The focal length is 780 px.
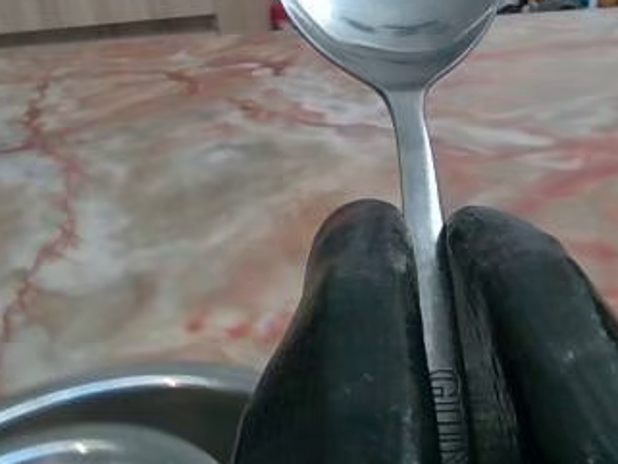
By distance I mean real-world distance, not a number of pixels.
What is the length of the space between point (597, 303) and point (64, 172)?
532 mm

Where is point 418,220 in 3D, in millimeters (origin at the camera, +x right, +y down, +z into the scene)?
(14, -2, 102)

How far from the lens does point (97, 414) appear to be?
0.24 metres

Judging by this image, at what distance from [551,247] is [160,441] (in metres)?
0.17

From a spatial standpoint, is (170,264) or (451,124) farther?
(451,124)

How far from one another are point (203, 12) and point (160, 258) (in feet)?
2.17

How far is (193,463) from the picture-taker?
0.704ft

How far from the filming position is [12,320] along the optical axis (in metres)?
0.39

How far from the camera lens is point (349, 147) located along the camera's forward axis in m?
0.53

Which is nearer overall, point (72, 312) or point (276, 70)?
point (72, 312)

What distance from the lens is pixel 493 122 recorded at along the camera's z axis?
1.772 feet

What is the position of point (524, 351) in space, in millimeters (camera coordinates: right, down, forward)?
(18, 10, 67)

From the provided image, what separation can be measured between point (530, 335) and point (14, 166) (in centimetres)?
57.6

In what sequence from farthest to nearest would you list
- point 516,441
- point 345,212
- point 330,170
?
point 330,170 > point 345,212 > point 516,441

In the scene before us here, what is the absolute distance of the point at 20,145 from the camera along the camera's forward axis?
2.060ft

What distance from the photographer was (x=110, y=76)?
2.584ft

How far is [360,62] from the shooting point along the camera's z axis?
12.8 centimetres

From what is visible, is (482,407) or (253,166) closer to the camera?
(482,407)

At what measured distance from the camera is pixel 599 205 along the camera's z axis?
0.41 meters

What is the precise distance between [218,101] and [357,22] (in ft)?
1.80

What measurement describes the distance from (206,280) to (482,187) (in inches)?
6.67

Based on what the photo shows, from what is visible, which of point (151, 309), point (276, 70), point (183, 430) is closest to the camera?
point (183, 430)

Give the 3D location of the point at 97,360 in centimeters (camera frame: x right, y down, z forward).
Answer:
(-9.2, 5.6, 34.6)
